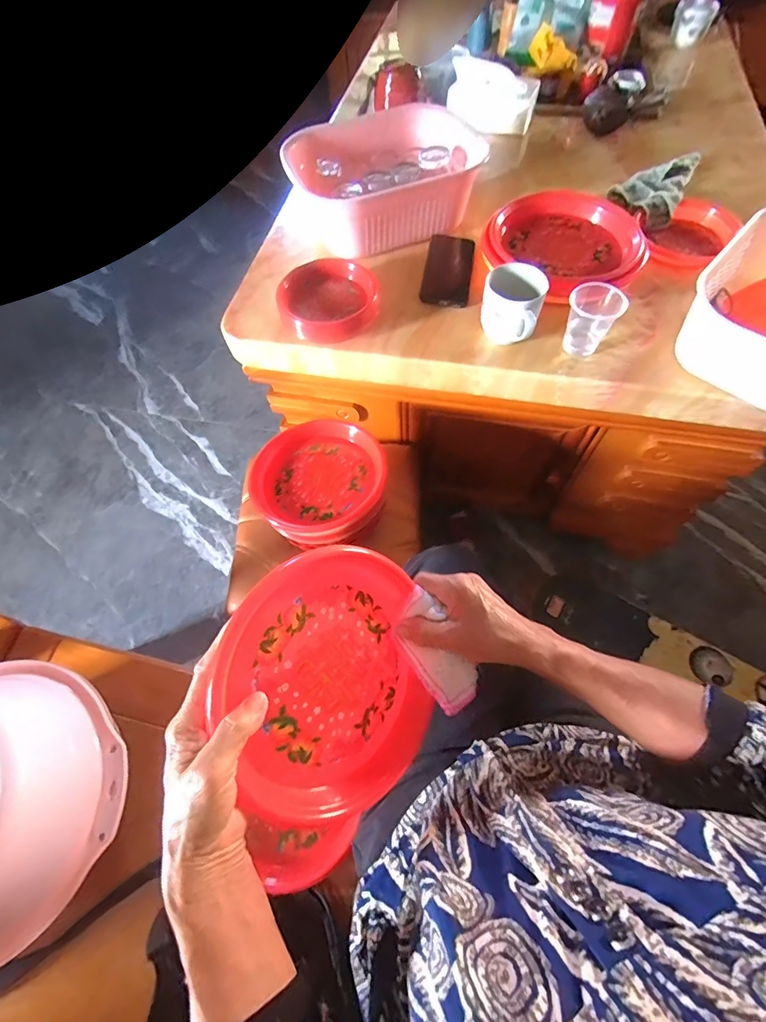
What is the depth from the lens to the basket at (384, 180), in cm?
73.4
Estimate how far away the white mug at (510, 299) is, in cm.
58.7
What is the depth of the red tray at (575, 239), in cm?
66.5
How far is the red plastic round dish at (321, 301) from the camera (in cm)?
63.4
